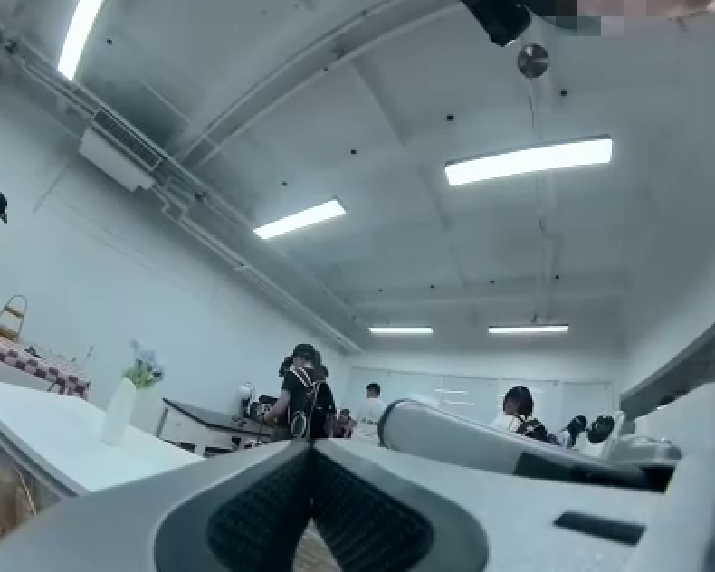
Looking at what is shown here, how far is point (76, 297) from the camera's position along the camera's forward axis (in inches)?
82.84

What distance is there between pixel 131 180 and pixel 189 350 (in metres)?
2.37

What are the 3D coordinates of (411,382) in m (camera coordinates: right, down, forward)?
(1.154, 1.977, 5.425)

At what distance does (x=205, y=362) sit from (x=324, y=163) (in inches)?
125.58

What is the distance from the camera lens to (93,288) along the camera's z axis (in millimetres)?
2278

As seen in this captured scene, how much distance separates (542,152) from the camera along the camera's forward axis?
1631mm

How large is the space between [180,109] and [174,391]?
3528 millimetres

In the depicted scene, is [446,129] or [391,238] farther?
[391,238]

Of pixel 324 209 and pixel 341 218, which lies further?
pixel 341 218

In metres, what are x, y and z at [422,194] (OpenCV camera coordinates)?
(0.799, -1.105, 3.259)

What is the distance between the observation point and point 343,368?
644.6 centimetres

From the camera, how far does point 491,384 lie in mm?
4763

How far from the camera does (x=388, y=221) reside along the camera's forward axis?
3817 millimetres

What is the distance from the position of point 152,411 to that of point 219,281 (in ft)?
7.01

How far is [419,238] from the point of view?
4009mm

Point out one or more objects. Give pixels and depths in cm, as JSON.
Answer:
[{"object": "vase", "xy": [118, 411], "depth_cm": 54.0}]

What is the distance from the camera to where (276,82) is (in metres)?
2.12

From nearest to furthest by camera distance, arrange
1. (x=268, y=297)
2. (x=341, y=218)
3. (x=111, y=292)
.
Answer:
(x=111, y=292)
(x=341, y=218)
(x=268, y=297)
